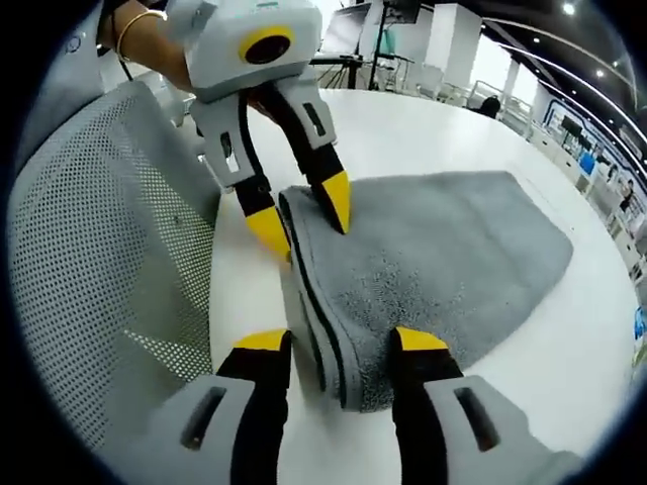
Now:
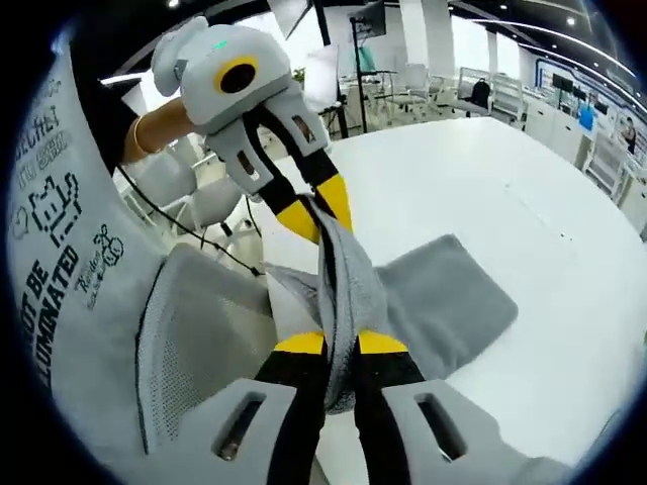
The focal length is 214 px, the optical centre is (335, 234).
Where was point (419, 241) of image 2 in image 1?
[436, 172]
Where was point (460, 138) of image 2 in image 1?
[472, 121]
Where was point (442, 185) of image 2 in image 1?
[456, 141]
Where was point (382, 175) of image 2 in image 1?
[391, 116]
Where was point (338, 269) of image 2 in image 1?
moved
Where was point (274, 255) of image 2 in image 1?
hidden
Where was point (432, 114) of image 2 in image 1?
hidden
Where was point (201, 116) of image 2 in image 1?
moved
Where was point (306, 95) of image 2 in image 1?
[322, 48]
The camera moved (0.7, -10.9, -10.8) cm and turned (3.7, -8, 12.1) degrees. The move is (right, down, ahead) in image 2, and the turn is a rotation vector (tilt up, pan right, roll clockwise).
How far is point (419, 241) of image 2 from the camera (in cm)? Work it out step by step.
Same point in image 1: (436, 172)
Lens distortion: too large to triangulate
Depth by eye ~ 34.9 cm
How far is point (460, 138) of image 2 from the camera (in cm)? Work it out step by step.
Same point in image 1: (472, 121)
Lens distortion: too large to triangulate
Depth by eye ~ 61.9 cm
